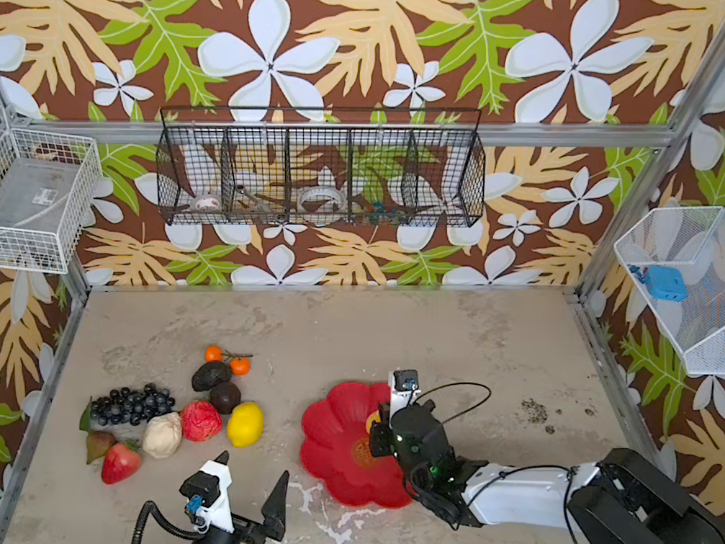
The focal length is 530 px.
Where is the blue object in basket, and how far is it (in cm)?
(663, 282), 87.4 cm
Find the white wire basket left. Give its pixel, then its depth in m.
(23, 199), 0.869 m
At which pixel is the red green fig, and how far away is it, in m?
(98, 442), 0.934 m
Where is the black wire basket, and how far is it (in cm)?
(427, 163), 98.1 cm
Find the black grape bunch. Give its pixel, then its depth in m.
(122, 406), 0.974 m
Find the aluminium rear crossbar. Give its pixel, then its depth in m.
(56, 130), 0.928 m
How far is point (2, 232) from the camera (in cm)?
76.8
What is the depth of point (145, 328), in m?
1.17
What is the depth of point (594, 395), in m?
1.05
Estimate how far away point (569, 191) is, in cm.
106.0
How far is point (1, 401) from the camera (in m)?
0.95
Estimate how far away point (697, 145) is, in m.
0.94
